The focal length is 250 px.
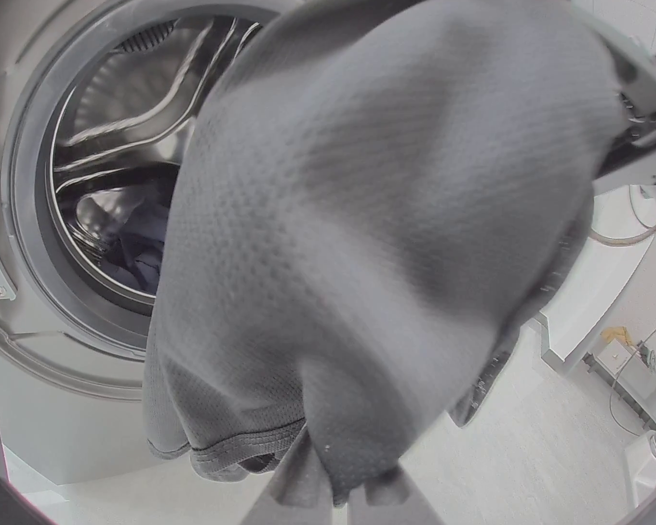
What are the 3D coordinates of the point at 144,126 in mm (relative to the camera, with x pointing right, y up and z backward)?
(-273, 207, -299)

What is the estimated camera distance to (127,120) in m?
0.284

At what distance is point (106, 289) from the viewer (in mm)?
195

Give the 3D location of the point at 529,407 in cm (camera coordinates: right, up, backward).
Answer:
(89.6, -63.1, -80.3)

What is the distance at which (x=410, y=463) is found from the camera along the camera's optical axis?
47.6 cm

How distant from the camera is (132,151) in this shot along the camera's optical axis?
309mm

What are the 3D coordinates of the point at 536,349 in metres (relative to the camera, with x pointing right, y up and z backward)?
(1.460, -0.590, -1.359)

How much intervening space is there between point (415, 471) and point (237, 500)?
1.328 feet

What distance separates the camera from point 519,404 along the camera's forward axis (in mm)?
799

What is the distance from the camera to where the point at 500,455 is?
1.794 ft

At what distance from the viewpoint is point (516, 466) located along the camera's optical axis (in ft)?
1.700

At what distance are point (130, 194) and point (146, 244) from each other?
13.1cm

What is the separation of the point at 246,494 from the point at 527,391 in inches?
49.43

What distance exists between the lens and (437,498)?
40.1 cm

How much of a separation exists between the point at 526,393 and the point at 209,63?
5.077 feet

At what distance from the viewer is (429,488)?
42.3 cm
